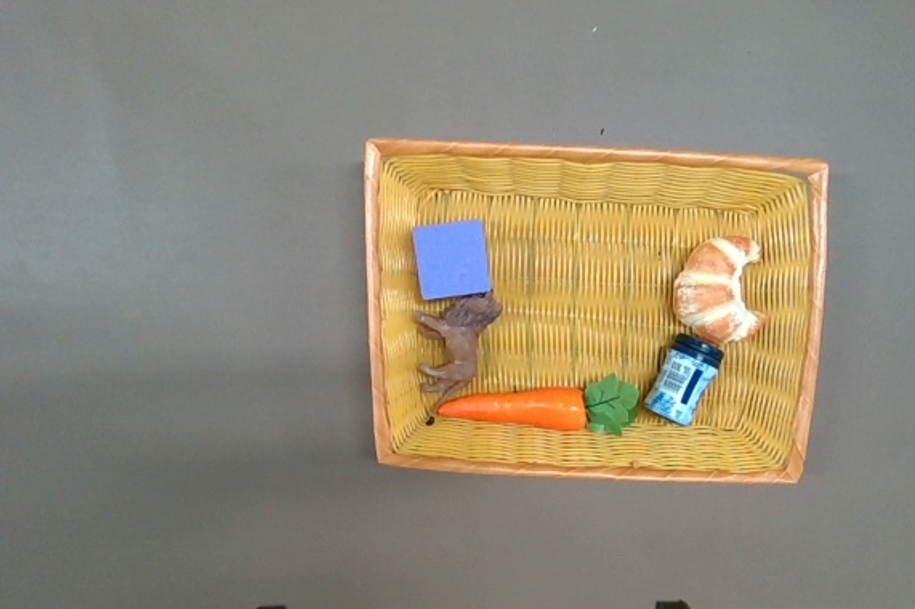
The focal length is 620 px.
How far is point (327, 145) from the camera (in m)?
0.58
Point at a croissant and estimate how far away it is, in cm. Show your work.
Location: (710, 305)
Edges: (714, 238), (721, 344)
Size in pixels = sqrt((721 - 714)^2 + (344 - 238)^2) = 106 px
Real size ≈ 9.6 cm
Distance from the camera = focal length * real size / size in pixels = 620 * 9.6 / 106 = 56.2 cm
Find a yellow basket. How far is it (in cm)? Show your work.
Location: (593, 228)
Edges: (369, 303), (821, 321)
Size in pixels = sqrt((821 - 369)^2 + (321 - 303)^2) = 452 px
Real size ≈ 39.7 cm
Distance from the camera = focal length * real size / size in pixels = 620 * 39.7 / 452 = 54.5 cm
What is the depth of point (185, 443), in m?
0.62
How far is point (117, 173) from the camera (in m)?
0.58
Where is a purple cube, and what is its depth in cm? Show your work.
Location: (451, 249)
Edges: (447, 224), (456, 295)
Size in pixels = sqrt((456 - 447)^2 + (295 - 224)^2) = 72 px
Real size ≈ 6.0 cm
Distance from the camera = focal length * real size / size in pixels = 620 * 6.0 / 72 = 51.7 cm
